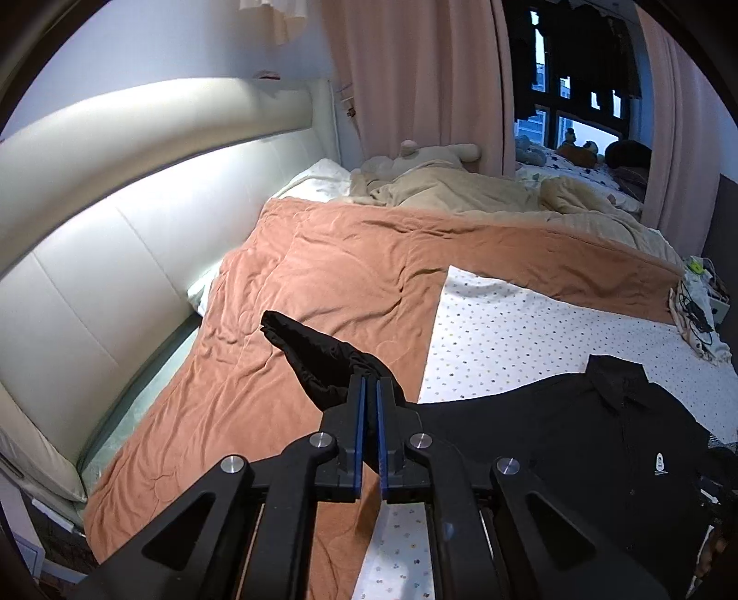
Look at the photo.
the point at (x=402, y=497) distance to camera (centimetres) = 6.1
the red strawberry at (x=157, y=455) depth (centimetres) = No red strawberry in view
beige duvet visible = Yes
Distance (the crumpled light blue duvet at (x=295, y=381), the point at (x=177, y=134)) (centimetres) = Can't see any crumpled light blue duvet
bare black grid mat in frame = No
